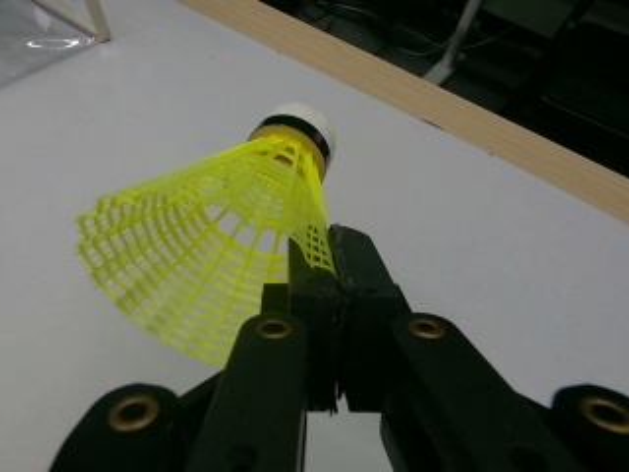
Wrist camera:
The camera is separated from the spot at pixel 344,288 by 3.2 inches.
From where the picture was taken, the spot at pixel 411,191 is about 11.9 inches away.
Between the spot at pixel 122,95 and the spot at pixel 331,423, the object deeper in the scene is the spot at pixel 122,95.
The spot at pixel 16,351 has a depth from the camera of 7.6 inches.
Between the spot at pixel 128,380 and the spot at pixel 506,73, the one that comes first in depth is the spot at pixel 128,380.
